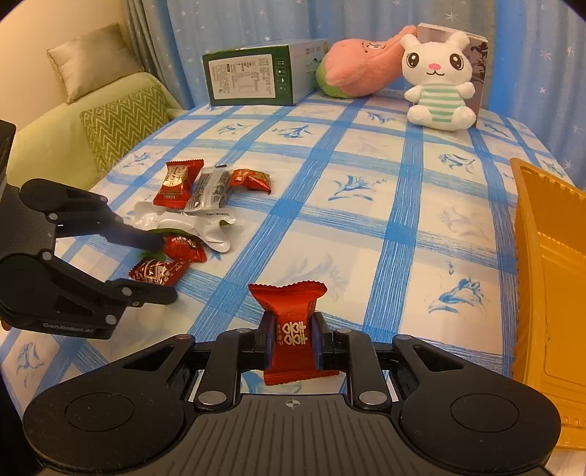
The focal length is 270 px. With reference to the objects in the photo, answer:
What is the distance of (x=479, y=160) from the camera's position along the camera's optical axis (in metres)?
0.32

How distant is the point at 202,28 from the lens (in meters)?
0.85

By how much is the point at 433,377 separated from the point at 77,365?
260 millimetres

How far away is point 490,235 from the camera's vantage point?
8.98 inches

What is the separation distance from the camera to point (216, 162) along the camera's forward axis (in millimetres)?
358

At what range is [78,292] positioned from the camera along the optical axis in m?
0.13

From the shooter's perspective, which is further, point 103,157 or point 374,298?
point 103,157

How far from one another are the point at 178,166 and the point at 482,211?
14.12 inches

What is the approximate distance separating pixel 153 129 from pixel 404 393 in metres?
1.30

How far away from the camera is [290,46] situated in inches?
15.73

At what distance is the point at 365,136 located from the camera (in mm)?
369

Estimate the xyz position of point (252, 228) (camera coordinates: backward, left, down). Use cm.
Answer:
(-26.4, 3.8, -2.5)

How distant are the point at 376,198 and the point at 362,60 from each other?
348mm

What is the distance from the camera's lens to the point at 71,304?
121 millimetres

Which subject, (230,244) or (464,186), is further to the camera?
(464,186)

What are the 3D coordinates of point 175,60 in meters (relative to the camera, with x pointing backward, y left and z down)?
(-1.029, 0.577, -0.961)

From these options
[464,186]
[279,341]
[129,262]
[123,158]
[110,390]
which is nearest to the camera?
[110,390]

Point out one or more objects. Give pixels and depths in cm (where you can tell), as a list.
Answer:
- orange tray [549, 256]
- red candy [293, 333]: 13.3 cm
- tablecloth [366, 220]: 25.6 cm
